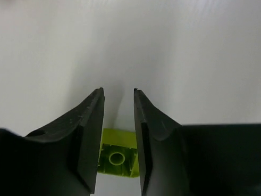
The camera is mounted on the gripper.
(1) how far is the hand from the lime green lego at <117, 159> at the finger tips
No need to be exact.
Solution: 6 centimetres
